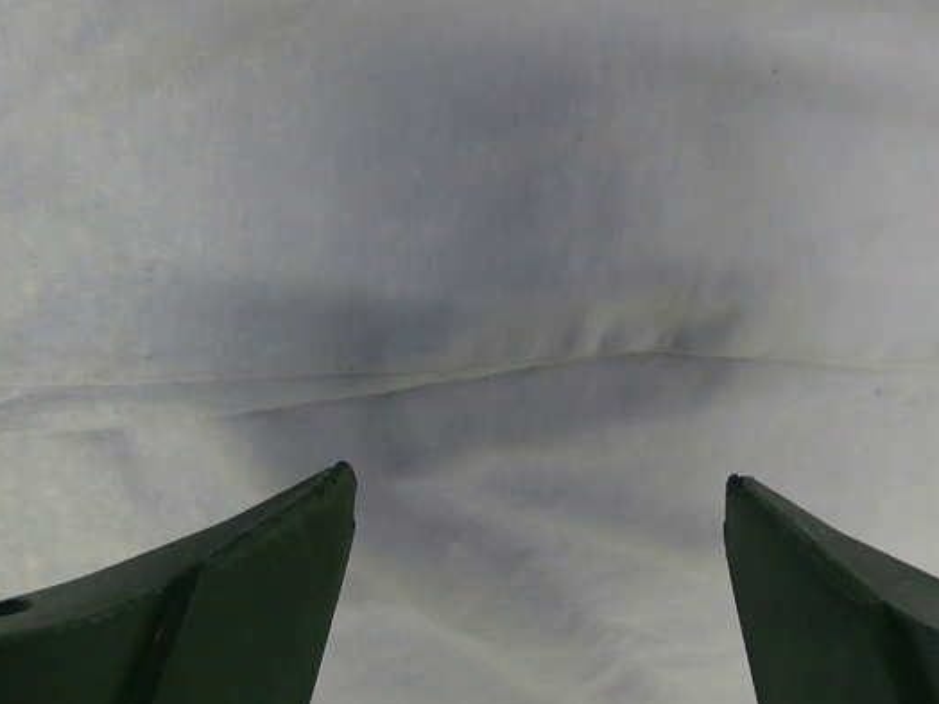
1. What distance is the lavender-purple t-shirt at pixel <568, 205> from the robot's fingertips (inches)? A rough figure will do. Digits only.
3
